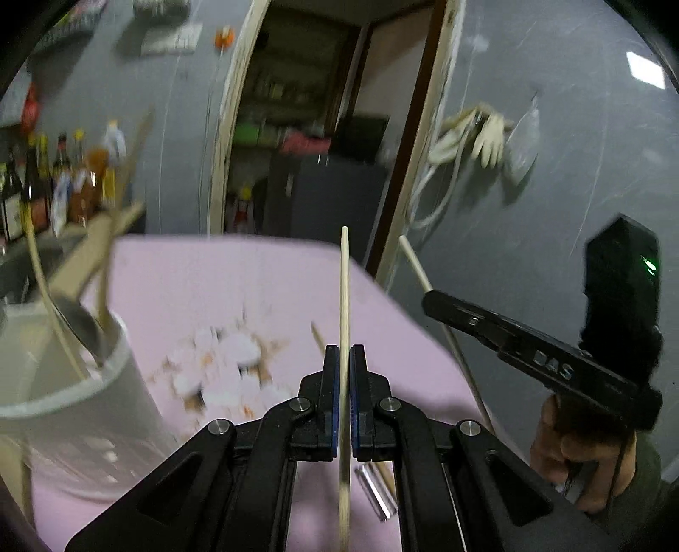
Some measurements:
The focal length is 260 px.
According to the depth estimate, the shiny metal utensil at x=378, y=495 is 15.1 centimetres from the camera.
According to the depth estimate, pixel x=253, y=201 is 169.3 centimetres from the camera.
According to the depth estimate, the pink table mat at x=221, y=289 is 32.7 centimetres from the camera.
